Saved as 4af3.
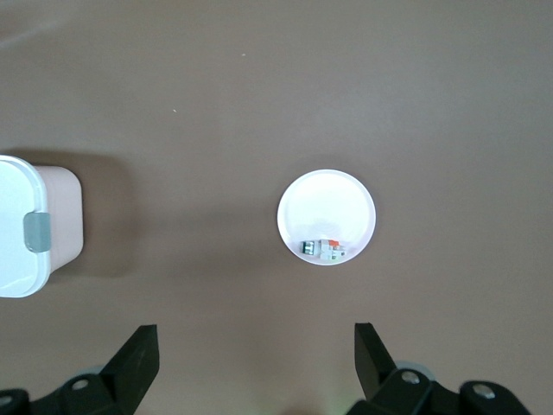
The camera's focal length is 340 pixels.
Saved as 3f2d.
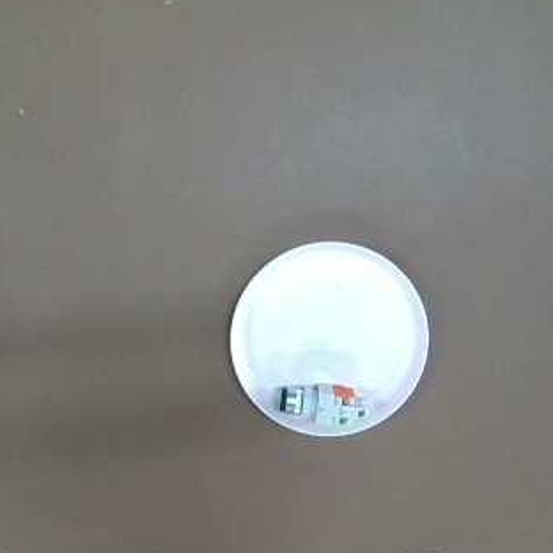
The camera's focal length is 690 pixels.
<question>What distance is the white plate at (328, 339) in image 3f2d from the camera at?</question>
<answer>65.8 cm</answer>
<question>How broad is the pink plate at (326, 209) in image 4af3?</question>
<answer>18.5 cm</answer>
